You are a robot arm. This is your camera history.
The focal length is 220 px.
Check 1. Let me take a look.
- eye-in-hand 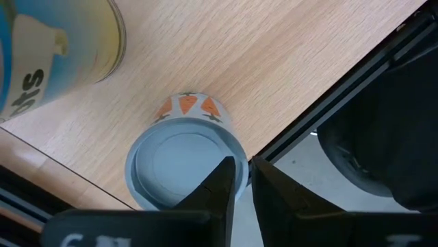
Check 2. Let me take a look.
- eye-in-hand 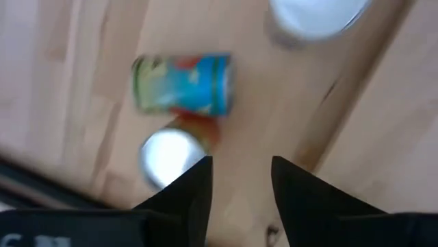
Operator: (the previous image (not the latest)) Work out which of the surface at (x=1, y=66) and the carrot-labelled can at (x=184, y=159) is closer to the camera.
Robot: surface at (x=1, y=66)
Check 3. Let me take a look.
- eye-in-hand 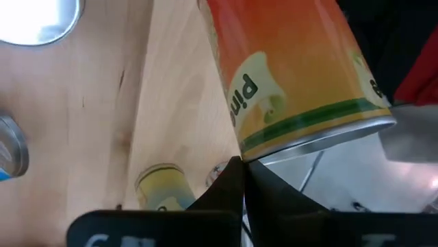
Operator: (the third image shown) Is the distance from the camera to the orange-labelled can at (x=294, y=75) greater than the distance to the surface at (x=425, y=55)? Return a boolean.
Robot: false
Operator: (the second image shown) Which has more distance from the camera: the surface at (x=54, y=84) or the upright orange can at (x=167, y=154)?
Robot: surface at (x=54, y=84)
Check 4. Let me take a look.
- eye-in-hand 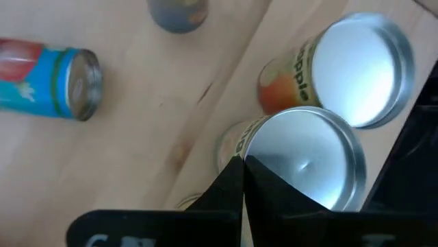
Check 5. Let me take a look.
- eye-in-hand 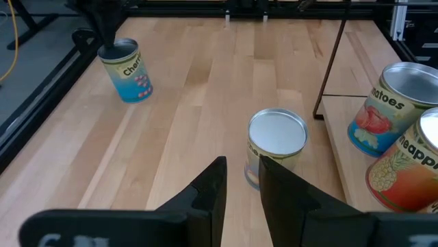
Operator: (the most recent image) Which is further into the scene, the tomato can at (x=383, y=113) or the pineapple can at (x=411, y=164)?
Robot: tomato can
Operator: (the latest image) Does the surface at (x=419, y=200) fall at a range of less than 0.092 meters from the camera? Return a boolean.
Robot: false
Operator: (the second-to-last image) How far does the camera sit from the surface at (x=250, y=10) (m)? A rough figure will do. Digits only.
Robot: 0.26
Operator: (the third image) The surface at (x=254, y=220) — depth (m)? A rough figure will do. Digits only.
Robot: 0.08
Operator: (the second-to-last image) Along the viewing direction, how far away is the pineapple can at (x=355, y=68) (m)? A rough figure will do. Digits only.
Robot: 0.13
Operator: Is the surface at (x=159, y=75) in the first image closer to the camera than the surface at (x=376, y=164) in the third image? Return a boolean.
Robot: true
